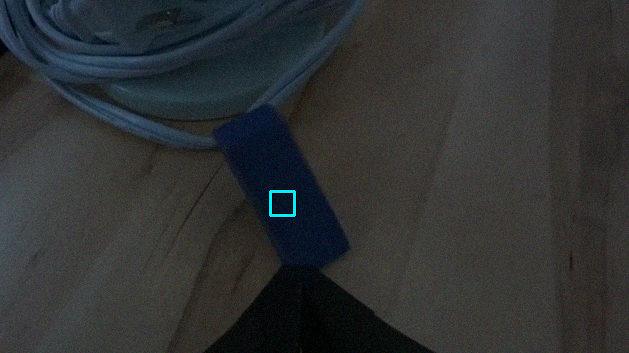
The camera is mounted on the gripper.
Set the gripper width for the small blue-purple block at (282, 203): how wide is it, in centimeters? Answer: Probably around 2.0 centimetres.
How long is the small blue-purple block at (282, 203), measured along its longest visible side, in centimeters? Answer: Maybe 5.1 centimetres.
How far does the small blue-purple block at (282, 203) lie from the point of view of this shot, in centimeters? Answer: Maybe 11.0 centimetres.
